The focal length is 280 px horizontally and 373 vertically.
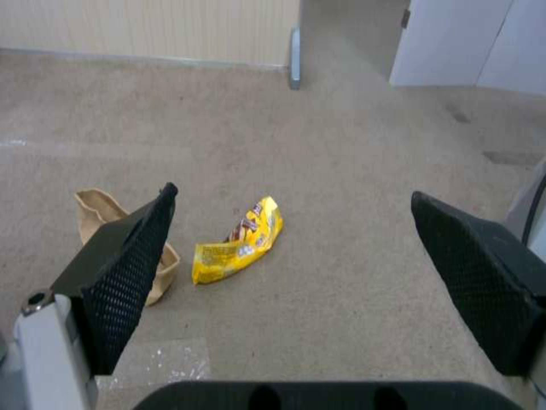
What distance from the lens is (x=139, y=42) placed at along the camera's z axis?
37.39 inches

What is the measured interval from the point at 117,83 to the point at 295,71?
22.36 inches

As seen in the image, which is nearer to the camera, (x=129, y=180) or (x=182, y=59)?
(x=129, y=180)

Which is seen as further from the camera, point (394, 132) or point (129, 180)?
point (394, 132)

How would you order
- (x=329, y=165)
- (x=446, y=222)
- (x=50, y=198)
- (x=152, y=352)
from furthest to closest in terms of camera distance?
1. (x=329, y=165)
2. (x=50, y=198)
3. (x=152, y=352)
4. (x=446, y=222)

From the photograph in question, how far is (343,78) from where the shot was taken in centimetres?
105.8

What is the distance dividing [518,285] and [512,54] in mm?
1412

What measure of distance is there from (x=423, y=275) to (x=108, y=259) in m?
0.56

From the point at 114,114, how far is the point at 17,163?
229mm

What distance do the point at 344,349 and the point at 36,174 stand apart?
67.0cm

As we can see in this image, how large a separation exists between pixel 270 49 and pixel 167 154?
537 millimetres

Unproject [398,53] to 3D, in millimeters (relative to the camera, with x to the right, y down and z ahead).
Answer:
(459, -424, 1019)

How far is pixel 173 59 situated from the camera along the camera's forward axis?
0.99 meters

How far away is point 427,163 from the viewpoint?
2.510 feet

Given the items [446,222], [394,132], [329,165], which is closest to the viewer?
[446,222]

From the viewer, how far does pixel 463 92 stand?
1.11m

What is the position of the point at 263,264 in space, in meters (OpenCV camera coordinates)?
(-0.019, 0.078, 0.507)

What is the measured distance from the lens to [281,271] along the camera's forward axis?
503 mm

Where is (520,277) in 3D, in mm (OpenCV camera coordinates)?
(65, 14, 73)

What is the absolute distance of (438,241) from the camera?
0.10 metres

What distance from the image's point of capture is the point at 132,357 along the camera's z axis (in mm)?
390

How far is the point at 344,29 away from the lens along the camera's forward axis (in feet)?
4.78

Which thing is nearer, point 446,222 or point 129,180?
point 446,222
